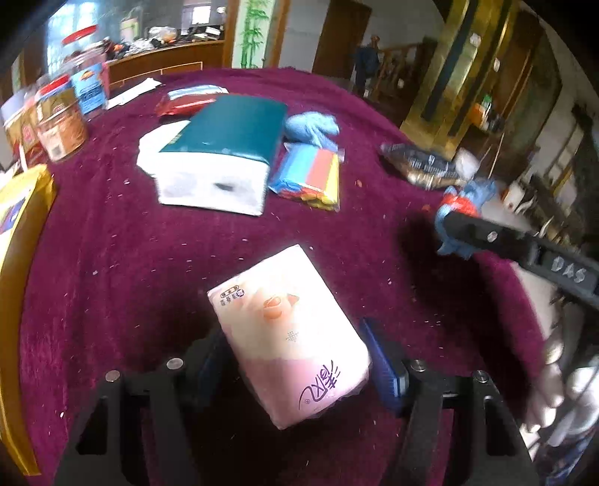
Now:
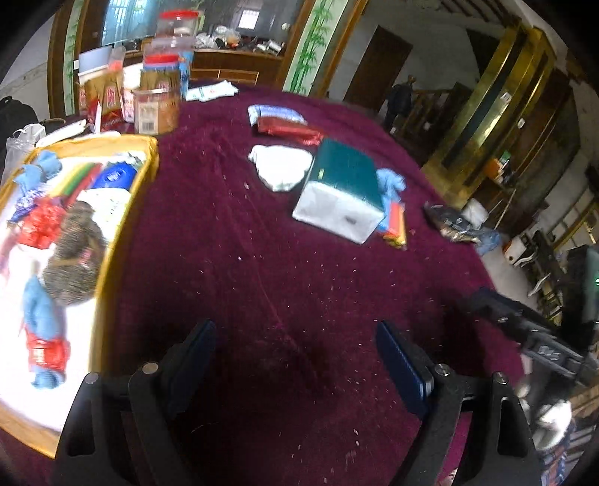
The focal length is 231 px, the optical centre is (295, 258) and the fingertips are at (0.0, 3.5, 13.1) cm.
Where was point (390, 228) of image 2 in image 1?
[308, 184]
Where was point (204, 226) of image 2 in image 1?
[74, 243]
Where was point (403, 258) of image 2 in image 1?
[338, 224]
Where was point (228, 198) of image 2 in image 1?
[103, 203]
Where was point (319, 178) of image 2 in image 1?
[168, 144]
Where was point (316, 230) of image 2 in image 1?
[193, 212]
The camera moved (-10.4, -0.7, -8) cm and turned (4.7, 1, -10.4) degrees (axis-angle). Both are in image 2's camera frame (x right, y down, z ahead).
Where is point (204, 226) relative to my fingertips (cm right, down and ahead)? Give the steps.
Same point in image 1: (74, 243)
Lens distortion: too large to triangulate
Depth ≈ 21.3 cm
Right of the camera ≈ -9.0 cm
Down from the camera ≈ -3.1 cm
From the fingertips = (right, down, depth) - fingertips = (-9.0, -3.1, 21.3) - (0.0, 3.5, 13.1) = (-9.0, -6.6, 8.2) cm
Between the fingers? no
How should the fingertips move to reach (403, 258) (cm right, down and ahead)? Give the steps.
Same point in image 1: (338, 224)
Lens distortion: too large to triangulate
Depth ≈ 27.7 cm
Right of the camera ≈ 14.0 cm
Down from the camera ≈ 0.1 cm
From the fingertips = (right, down, depth) - fingertips = (14.0, 0.1, 27.7) - (0.0, 3.5, 13.1) = (14.0, -3.4, 14.6) cm
Between the fingers? no
